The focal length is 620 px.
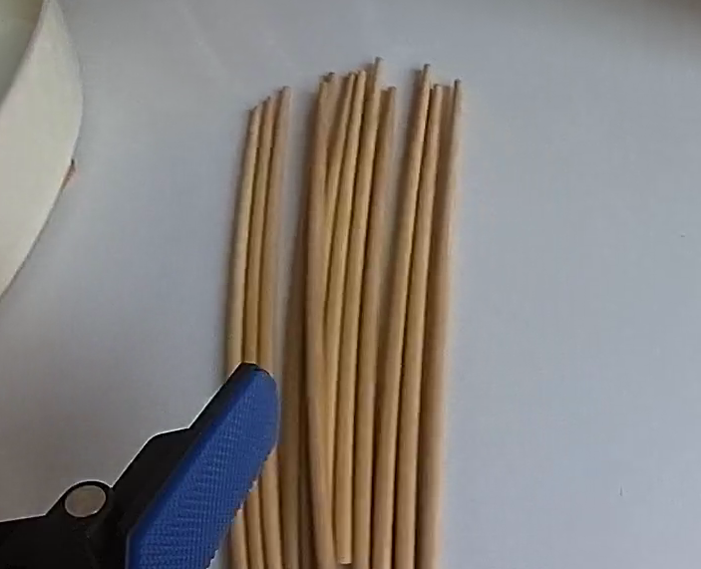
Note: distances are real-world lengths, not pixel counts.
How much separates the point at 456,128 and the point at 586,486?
0.556 ft

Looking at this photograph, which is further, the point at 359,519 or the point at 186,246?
the point at 186,246

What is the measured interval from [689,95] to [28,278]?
0.366 m

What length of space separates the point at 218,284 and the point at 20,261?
0.412ft

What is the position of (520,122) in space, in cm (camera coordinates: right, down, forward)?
(7.9, -7.7, 27.6)

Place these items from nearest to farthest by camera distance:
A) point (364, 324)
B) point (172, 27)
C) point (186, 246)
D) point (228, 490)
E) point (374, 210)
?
1. point (228, 490)
2. point (364, 324)
3. point (374, 210)
4. point (186, 246)
5. point (172, 27)

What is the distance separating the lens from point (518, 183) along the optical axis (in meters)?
0.262

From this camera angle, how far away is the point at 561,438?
0.702 ft

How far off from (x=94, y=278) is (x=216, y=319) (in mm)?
80

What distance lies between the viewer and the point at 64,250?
0.313m

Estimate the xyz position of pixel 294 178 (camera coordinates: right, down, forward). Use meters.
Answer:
(-0.028, -0.050, 0.293)

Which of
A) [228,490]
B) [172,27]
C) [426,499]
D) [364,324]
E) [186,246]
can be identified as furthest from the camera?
[172,27]

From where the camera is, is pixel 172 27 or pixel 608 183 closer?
pixel 608 183

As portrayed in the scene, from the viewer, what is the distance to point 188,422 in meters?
0.255

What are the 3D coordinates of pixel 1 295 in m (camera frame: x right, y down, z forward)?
(-0.204, 0.012, 0.312)

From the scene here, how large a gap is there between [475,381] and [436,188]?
0.089 meters

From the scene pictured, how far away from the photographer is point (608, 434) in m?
0.210

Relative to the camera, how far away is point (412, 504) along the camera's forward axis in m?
0.215

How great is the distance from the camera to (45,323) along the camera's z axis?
296 millimetres

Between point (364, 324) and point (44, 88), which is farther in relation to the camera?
point (44, 88)

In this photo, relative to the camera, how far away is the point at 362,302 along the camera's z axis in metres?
0.254

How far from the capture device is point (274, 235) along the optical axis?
27.9 centimetres

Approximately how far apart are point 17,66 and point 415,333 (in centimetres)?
33.3
